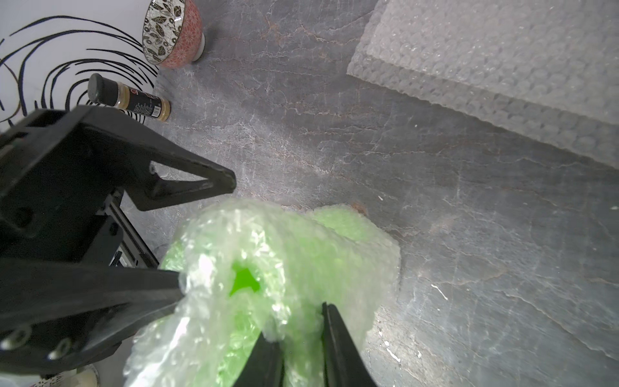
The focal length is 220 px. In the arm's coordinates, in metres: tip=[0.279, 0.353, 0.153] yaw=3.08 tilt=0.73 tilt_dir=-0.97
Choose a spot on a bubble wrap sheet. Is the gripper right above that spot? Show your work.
Bubble wrap sheet: at (516, 62)
Going straight down, the gripper lands at: (372, 258)
Gap right in the picture: about 0.114 m
Gap up in the picture: about 0.152 m
Picture right, in the arm's axes = (cos(yaw), sin(yaw)) = (cos(3.08), sin(3.08)) = (-0.998, 0.062)
Picture up, in the arm's axes = (-sin(yaw), cos(yaw)) = (-0.062, -0.998)
Move = gap right * picture right + gap up * picture up = 0.114 * (-0.998, 0.062) + 0.152 * (-0.062, -0.998) = (-0.123, -0.145) m
Goal = tip + move = (0.279, 0.353) + (-0.123, -0.145) = (0.156, 0.208) m
Length of the move = sqrt((-0.123)^2 + (-0.145)^2) = 0.190 m
Lined up (within 0.02 m)? 0.190 >= 0.02, so no
